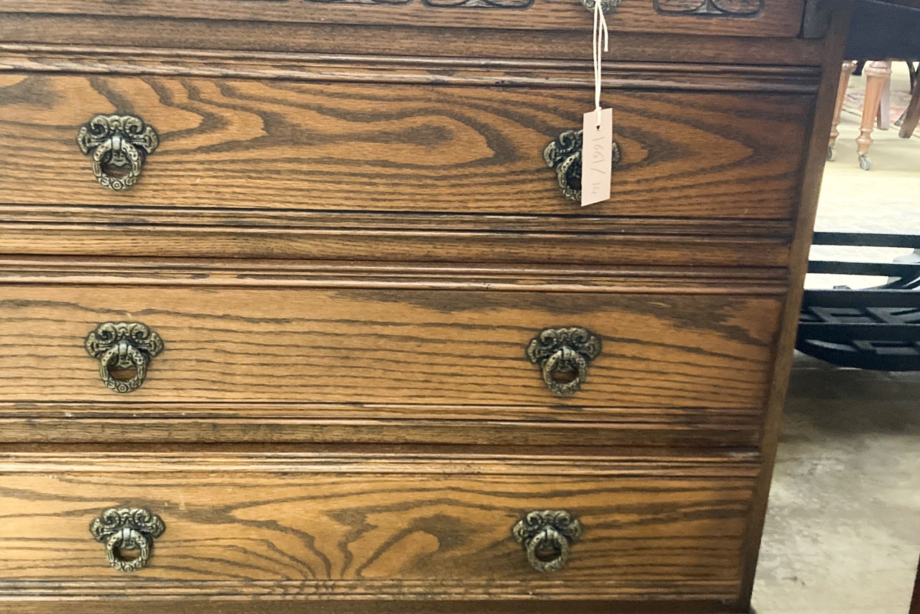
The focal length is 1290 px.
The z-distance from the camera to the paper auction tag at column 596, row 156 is 92cm.
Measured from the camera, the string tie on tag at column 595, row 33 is 90cm away.
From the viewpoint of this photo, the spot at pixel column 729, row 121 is 93cm away.
